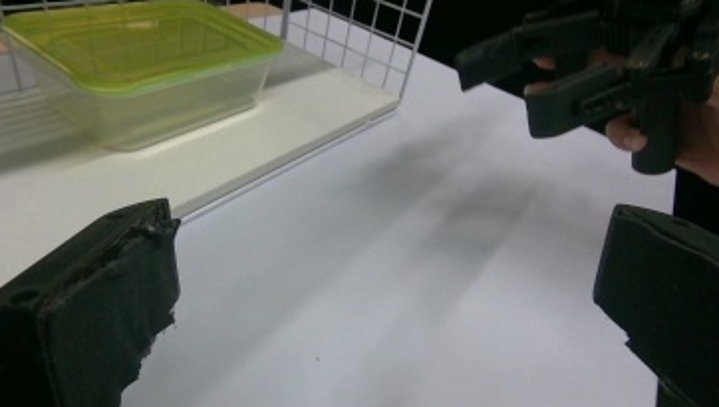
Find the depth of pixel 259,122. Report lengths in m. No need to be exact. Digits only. 0.32
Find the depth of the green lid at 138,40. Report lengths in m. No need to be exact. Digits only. 0.32
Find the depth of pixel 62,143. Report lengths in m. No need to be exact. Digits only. 0.25
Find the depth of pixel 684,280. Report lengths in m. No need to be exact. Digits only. 0.07
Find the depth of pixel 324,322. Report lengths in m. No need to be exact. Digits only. 0.21
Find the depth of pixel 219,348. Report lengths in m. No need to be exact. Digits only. 0.19
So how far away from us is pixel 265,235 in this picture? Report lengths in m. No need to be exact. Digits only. 0.25
